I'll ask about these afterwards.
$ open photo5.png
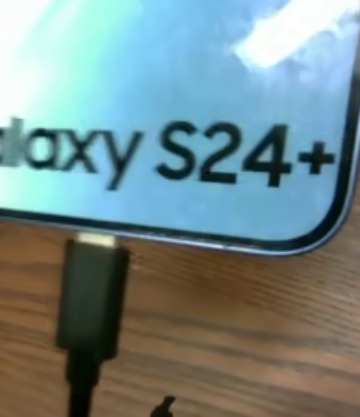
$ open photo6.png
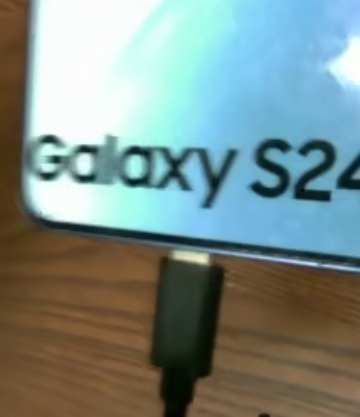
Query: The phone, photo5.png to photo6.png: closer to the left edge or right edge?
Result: right edge
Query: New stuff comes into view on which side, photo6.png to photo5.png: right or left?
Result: right
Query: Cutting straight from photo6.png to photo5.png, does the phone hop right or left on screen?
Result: left
